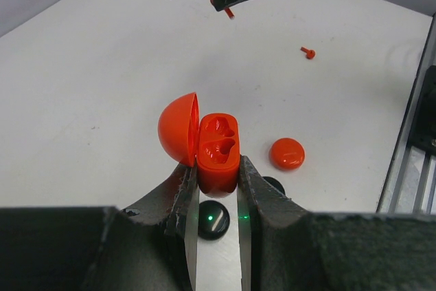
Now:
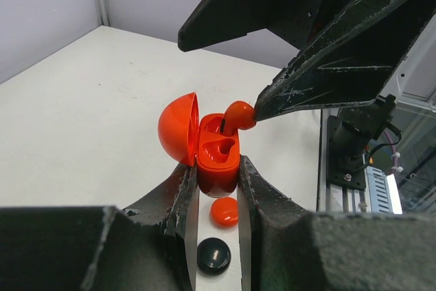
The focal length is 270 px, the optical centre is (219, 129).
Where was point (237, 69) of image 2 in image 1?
out of view
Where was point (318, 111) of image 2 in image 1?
[418, 58]
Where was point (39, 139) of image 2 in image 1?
[111, 51]
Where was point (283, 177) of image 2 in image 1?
[358, 128]
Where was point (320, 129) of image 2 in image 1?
[415, 81]
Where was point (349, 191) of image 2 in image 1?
[433, 158]
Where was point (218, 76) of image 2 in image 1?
[300, 1]
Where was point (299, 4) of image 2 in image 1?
out of view
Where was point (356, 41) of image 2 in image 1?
out of view
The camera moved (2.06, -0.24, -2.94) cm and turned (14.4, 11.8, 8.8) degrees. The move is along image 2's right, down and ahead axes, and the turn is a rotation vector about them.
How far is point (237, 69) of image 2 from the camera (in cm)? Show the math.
In image 1: out of view, so can't triangulate
Depth by eye ~ 74.0 cm
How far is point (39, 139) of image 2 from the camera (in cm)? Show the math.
In image 1: (111, 51)
Lens distortion: small
Without the rotation = (111, 51) rotated by (-14.4, -11.8, -8.8) degrees = (38, 139)
Parallax in x = 38 - 39 = -1 px, too small to triangulate
Depth by eye ~ 48.8 cm
